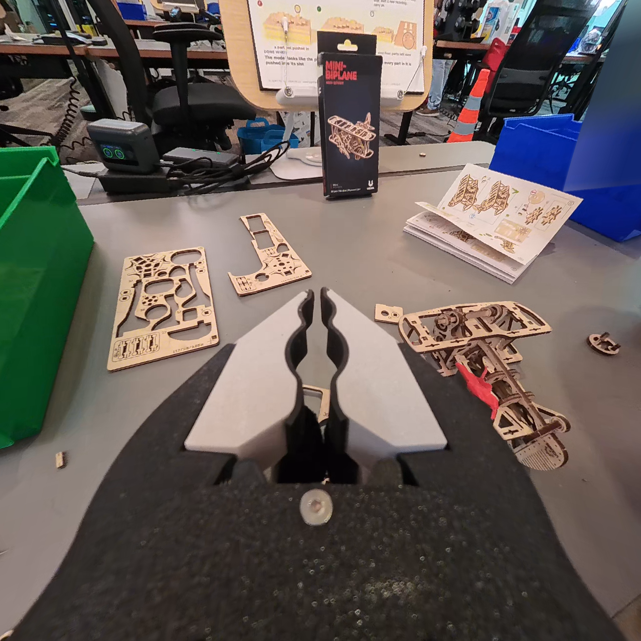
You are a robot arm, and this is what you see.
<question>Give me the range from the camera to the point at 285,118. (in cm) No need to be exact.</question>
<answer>approximately 216 cm</answer>
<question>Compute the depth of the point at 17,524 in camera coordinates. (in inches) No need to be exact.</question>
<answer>approximately 6 in</answer>
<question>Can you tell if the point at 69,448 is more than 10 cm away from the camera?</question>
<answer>yes</answer>
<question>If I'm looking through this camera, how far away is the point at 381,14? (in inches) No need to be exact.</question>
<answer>approximately 17 in</answer>
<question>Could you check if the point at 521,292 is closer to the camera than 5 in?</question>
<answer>no</answer>
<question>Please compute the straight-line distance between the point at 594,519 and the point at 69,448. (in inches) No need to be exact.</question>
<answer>approximately 14 in</answer>
